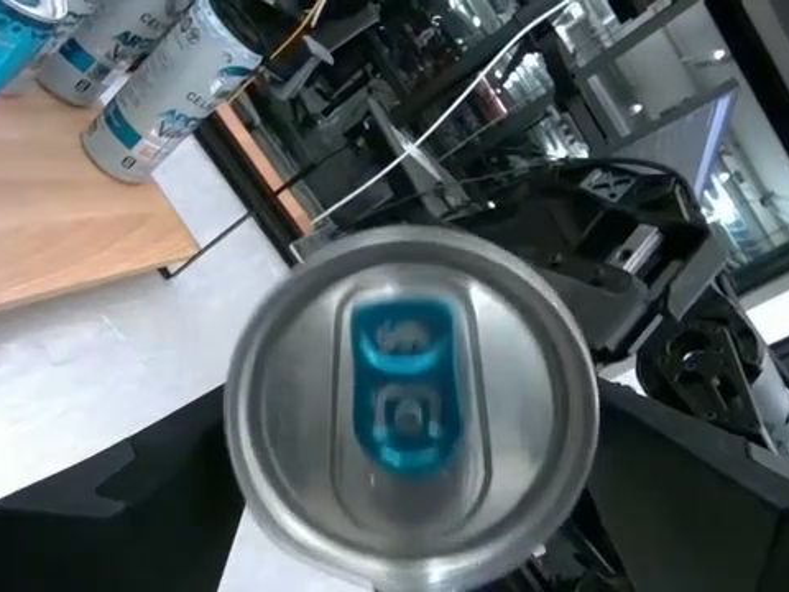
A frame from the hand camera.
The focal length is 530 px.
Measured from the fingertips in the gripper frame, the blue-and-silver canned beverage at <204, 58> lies one hundred twenty millimetres left, eighty-eight millimetres up and two hundred ninety-nine millimetres forward.
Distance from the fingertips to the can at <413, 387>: thirty-five millimetres.
